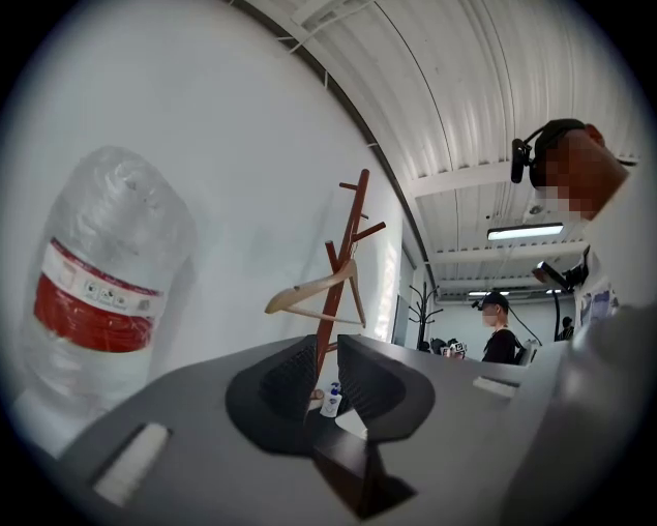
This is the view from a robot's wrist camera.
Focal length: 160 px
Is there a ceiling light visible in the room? Yes, a ceiling light is visible in the room.
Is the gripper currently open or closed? The gripper is open.
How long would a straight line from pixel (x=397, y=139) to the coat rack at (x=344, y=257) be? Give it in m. 1.56
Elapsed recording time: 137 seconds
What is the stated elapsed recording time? 137 seconds
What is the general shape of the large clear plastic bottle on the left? Roughly cylindrical
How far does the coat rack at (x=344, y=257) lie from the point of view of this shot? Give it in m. 0.39
